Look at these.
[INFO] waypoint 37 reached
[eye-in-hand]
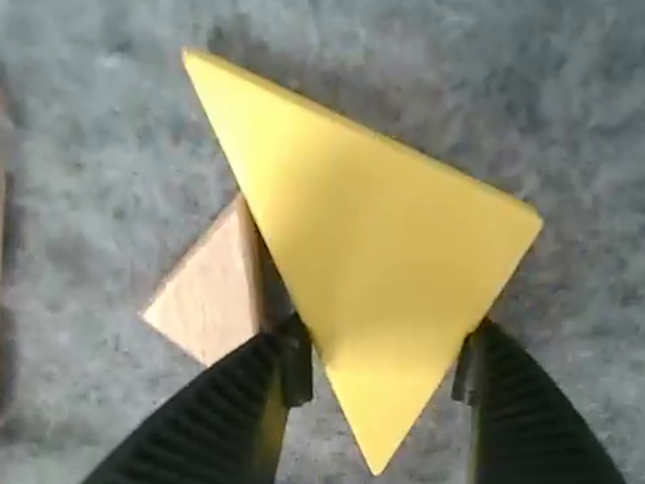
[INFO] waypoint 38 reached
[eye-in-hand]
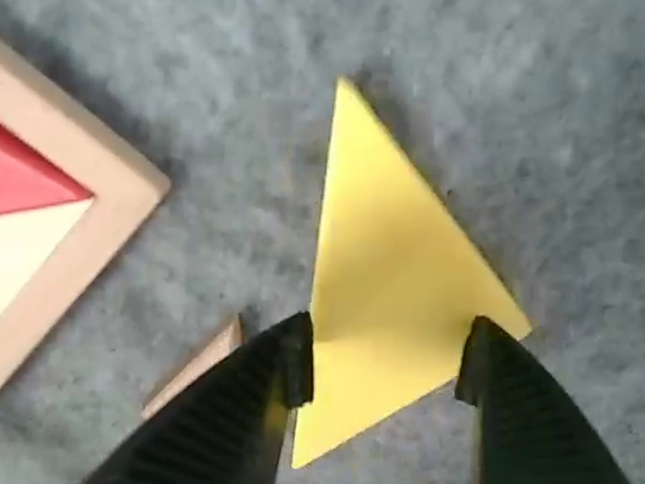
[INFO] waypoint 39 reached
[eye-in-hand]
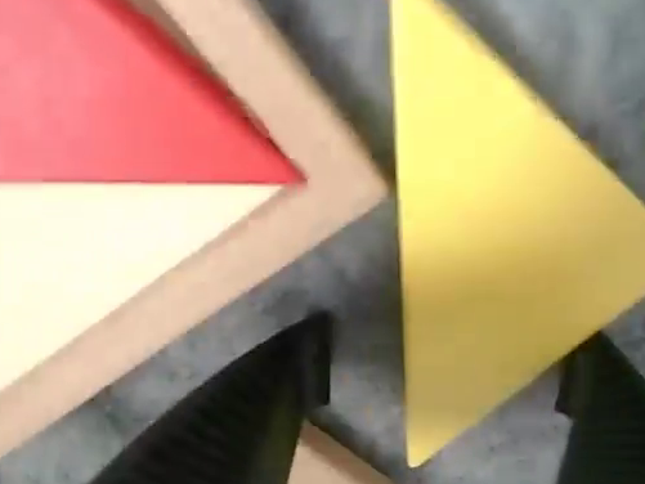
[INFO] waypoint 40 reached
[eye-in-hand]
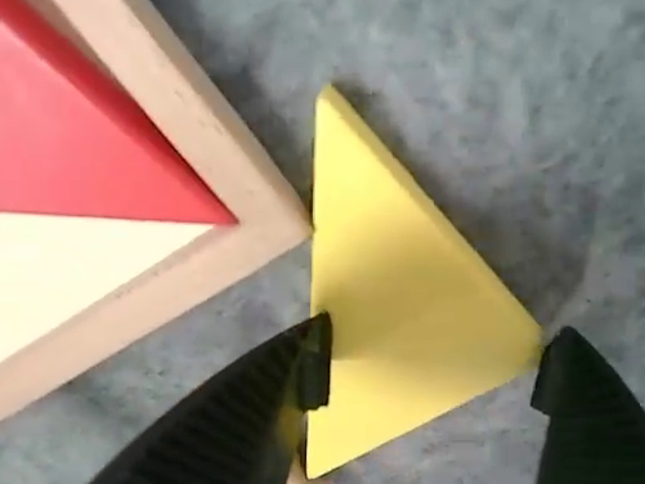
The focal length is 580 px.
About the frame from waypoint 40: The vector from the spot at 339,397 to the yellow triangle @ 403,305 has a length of 0.028 m.
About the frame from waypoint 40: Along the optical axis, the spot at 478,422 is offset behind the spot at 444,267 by 0.032 m.
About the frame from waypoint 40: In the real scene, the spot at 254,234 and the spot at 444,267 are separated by 0.035 m, point to point.
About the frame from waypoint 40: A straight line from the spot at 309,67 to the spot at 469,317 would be 0.054 m long.
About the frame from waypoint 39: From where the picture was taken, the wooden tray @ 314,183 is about 0.091 m away.
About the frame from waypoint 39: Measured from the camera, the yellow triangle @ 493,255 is 0.095 m away.
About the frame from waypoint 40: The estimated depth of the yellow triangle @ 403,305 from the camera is 0.110 m.
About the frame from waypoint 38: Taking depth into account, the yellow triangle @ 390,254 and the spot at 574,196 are 0.042 m apart.
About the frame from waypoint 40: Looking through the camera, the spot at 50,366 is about 0.129 m away.
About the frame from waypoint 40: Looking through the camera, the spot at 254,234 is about 0.108 m away.
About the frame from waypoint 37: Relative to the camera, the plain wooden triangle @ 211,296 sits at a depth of 0.116 m.
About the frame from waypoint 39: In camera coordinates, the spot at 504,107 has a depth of 0.084 m.
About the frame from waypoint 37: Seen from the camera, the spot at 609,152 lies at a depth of 0.102 m.
